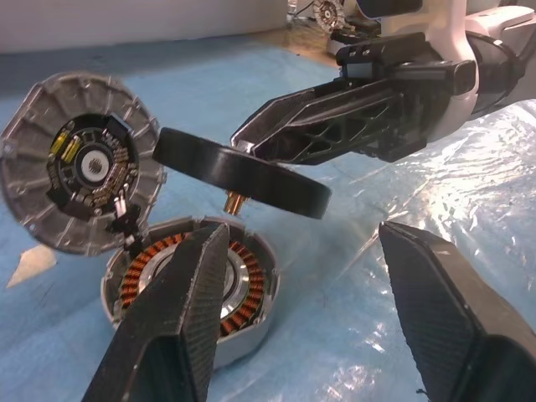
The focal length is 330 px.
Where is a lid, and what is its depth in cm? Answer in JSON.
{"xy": [79, 141], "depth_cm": 16.1}
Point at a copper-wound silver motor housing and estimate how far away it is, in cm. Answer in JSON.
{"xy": [252, 276], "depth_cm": 18.7}
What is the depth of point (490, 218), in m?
0.294
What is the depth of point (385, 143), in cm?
16.3
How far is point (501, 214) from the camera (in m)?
0.300
